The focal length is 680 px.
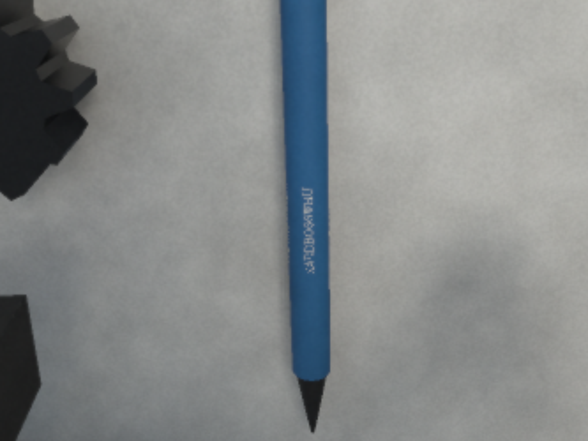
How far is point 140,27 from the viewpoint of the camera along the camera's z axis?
0.461ft

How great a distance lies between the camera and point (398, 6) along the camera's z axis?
0.464ft

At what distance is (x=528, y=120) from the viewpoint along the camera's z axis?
6.05 inches

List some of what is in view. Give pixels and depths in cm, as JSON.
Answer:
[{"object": "pen", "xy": [304, 71], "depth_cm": 13.7}]

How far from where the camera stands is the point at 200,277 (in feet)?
0.543

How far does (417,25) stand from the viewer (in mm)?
143

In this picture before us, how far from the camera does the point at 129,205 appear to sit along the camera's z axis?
0.157 m

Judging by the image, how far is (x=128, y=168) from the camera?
15.3 centimetres
